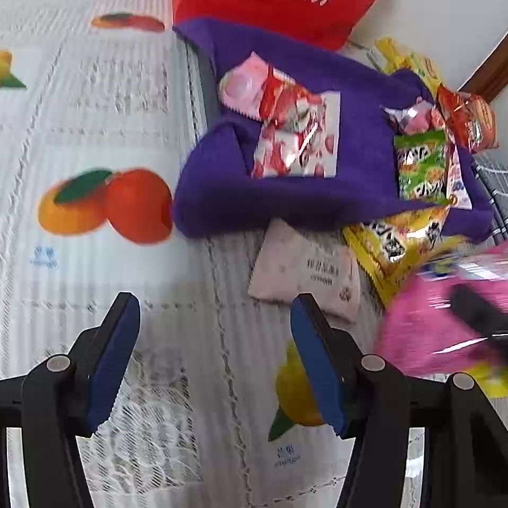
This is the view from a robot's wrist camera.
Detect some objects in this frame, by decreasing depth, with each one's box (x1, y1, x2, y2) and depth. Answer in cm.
- yellow snack packet: [374, 37, 443, 99], 40.1 cm
- red snack packet: [437, 85, 498, 153], 38.2 cm
- pink candy packet: [382, 98, 445, 135], 29.3 cm
- green snack packet: [394, 130, 449, 204], 26.2 cm
- pale pink snack packet: [218, 52, 269, 120], 24.8 cm
- pink candy packet: [251, 92, 340, 178], 23.6 cm
- red snack packet: [259, 67, 323, 133], 20.7 cm
- yellow snack packet: [343, 206, 466, 309], 20.6 cm
- pale pink snack packet: [248, 219, 361, 321], 18.9 cm
- purple cloth: [173, 19, 493, 242], 17.8 cm

